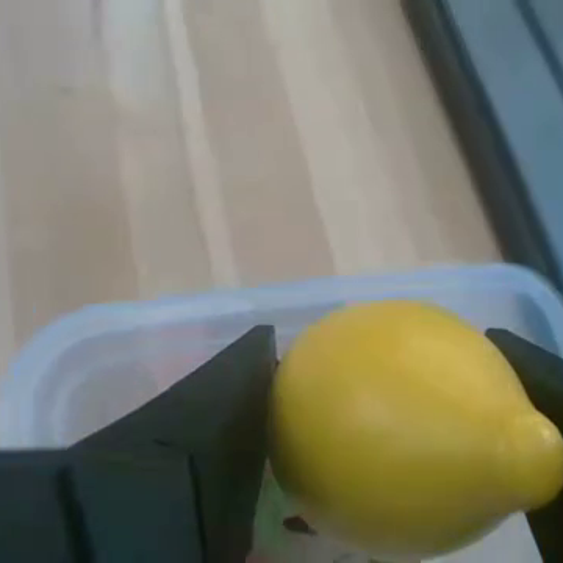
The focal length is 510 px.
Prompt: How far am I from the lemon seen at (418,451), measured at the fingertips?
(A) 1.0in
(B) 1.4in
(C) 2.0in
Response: B

